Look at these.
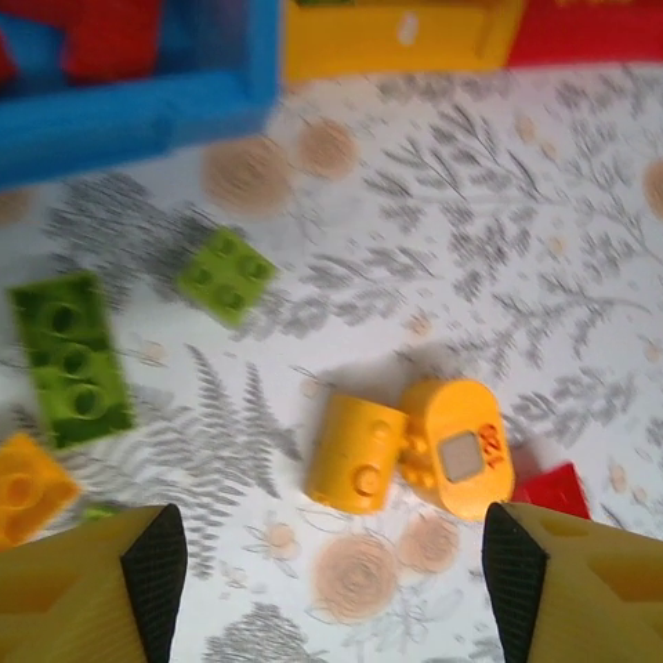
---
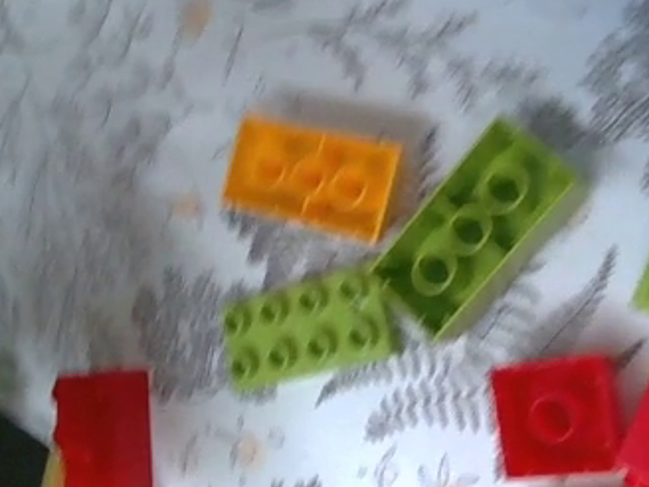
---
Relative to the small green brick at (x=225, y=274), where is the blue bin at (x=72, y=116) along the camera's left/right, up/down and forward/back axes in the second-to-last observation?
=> Left: 4.2 centimetres, up: 4.7 centimetres, back: 4.6 centimetres
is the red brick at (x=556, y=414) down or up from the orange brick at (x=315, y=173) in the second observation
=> Down
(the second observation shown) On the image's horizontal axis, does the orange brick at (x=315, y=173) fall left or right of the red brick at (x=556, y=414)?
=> Left
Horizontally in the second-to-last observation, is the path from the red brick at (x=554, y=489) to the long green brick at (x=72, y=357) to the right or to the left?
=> Left
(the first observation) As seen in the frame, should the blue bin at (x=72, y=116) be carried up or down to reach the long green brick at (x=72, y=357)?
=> Down
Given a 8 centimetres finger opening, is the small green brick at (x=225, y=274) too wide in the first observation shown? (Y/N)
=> N
